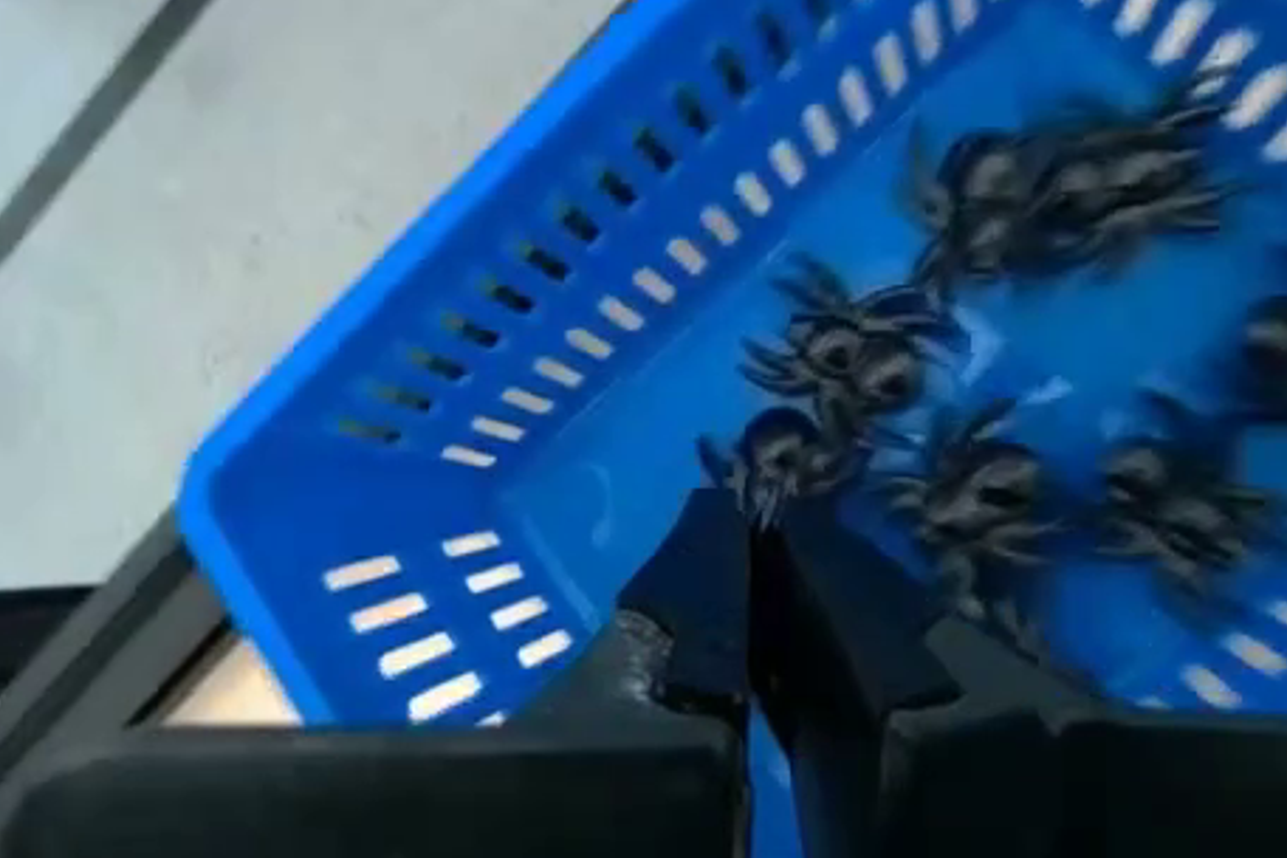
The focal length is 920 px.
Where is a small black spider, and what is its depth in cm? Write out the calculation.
Pixel: (1183, 517)
Edges: (1121, 443), (1239, 565)
Size in the image = √((1239 - 1121)² + (565 - 443)²) = 170 px
True size ≈ 2.3 cm
Depth = focal length × true size / size in the image = 920 × 2.3 / 170 = 12.4 cm
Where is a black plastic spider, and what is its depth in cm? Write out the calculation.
Pixel: (853, 359)
Edges: (794, 317), (922, 381)
Size in the image = √((922 - 794)² + (381 - 317)²) = 143 px
True size ≈ 2.2 cm
Depth = focal length × true size / size in the image = 920 × 2.2 / 143 = 14.2 cm
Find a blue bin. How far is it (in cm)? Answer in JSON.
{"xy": [438, 484], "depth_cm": 14.4}
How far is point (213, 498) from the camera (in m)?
0.110
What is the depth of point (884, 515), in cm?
13.9
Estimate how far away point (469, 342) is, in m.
0.126
